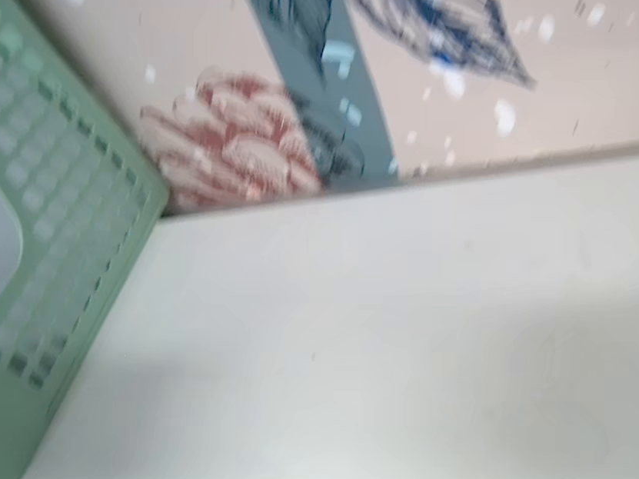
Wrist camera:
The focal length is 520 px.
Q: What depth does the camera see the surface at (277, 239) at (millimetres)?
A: Around 527 millimetres.
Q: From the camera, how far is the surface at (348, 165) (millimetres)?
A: Around 558 millimetres.
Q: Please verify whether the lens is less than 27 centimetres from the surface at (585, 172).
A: No.
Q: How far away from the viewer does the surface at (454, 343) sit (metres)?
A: Around 0.365 metres.
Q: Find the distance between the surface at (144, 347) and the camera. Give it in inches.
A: Around 19.1 inches.
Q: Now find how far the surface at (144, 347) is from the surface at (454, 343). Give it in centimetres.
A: Around 28.1 centimetres.
